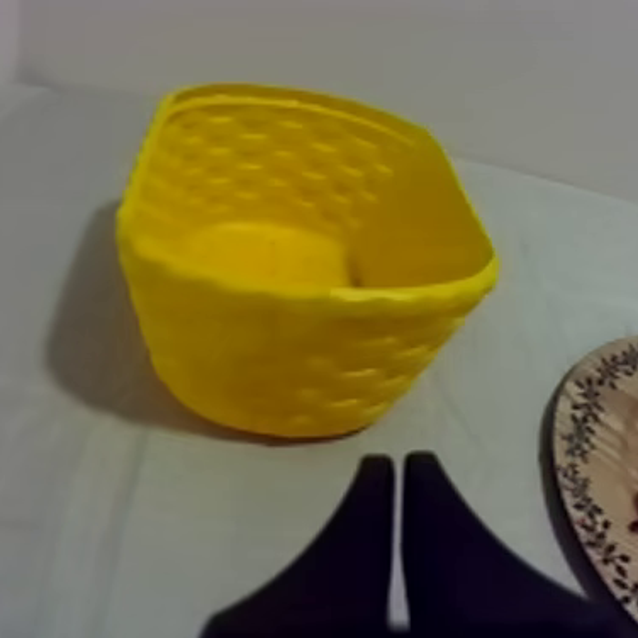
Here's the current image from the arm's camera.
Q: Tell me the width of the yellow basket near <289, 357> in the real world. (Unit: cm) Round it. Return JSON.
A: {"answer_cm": 17}
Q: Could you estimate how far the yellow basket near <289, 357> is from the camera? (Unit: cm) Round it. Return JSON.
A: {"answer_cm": 30}
